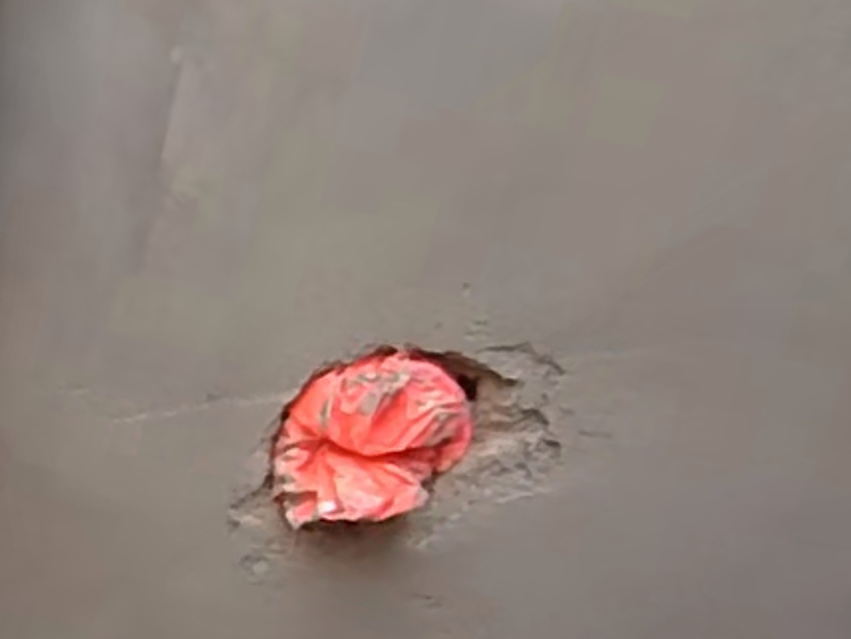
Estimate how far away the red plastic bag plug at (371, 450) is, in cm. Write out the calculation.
Edge pixels: (273, 439), (472, 439)
Physical span ≈ 6.3 cm
Span in the image = 472 − 273 = 199 px
Focal length ≈ 1110 px
Distance = focal length × physical span / span in the image = 1110 × 6.3 / 199 = 35.1 cm
